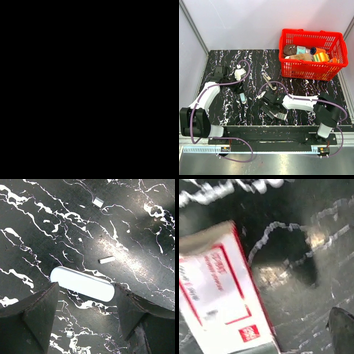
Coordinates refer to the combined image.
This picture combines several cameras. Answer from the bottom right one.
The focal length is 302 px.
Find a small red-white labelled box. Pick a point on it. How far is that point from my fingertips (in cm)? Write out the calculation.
Where the fingertips would meet: at (251, 315), depth ≈ 14.9 cm
Small red-white labelled box: at (210, 285), depth ≈ 14.4 cm
Forward = object depth - fingertip depth = 14.4 - 14.9 = -0.5 cm
Right of the fingertips ≈ -2.0 cm
Down from the fingertips ≈ -1.5 cm
Distance = √(forward² + right² + down²) = √((-0.5)² + (-2.0)² + (-1.5)²) = 2.5 cm
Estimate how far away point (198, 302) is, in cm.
14.7
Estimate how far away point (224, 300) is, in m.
0.149
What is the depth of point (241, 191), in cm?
13.4
